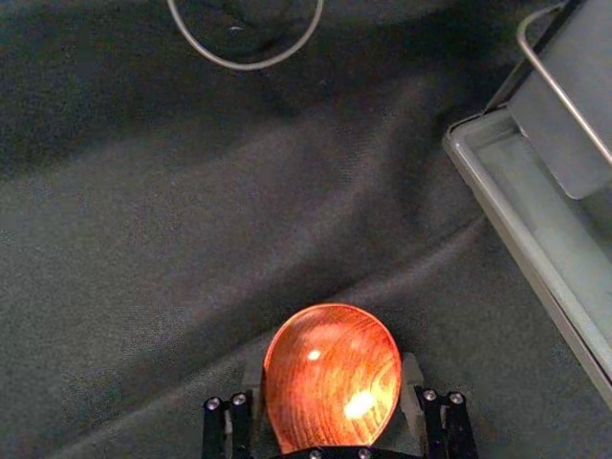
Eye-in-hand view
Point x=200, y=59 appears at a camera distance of 25.2 cm.
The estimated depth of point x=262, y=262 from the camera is 21.0 cm.
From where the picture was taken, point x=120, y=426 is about 18.3 cm away.
